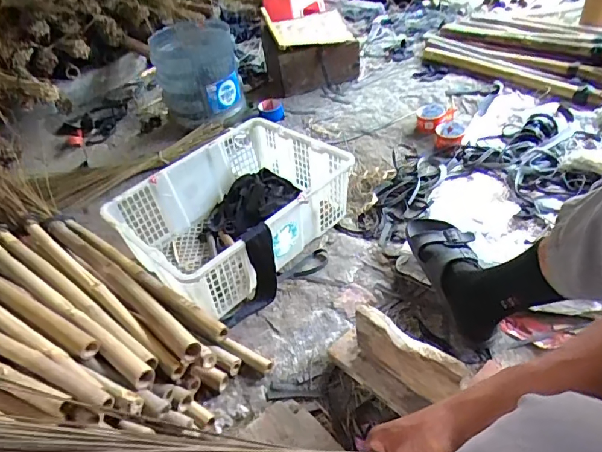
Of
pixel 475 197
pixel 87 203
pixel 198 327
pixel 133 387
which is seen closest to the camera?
pixel 133 387

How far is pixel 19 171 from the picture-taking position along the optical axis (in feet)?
4.132

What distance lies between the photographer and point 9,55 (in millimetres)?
1304

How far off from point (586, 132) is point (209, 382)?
1.091 metres

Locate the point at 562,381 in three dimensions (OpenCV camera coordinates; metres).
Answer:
(0.230, 0.137, 0.407)

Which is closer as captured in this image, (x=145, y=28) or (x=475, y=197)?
(x=475, y=197)

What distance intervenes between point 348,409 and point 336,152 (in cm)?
56.1

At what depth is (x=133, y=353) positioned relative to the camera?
0.696 meters

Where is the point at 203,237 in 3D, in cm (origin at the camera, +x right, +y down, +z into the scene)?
(-23.4, 2.8, 111.0)

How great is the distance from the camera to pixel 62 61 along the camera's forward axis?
1.424 metres

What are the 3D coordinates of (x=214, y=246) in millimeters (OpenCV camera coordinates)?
(-199, 46, 1060)

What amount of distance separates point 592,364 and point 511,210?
2.260ft

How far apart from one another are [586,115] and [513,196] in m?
0.378

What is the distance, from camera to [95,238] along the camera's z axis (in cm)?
101.6

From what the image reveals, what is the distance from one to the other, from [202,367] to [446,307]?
0.460 metres

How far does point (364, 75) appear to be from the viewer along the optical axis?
5.756 ft

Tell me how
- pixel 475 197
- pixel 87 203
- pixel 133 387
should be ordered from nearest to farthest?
pixel 133 387 → pixel 475 197 → pixel 87 203

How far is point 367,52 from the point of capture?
1.920 m

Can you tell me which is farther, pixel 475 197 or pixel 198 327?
pixel 475 197

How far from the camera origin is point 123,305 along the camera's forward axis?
2.639 ft

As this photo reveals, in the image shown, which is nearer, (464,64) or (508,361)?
(508,361)

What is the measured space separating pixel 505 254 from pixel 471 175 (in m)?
0.293

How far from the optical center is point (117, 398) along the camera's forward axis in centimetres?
62.1
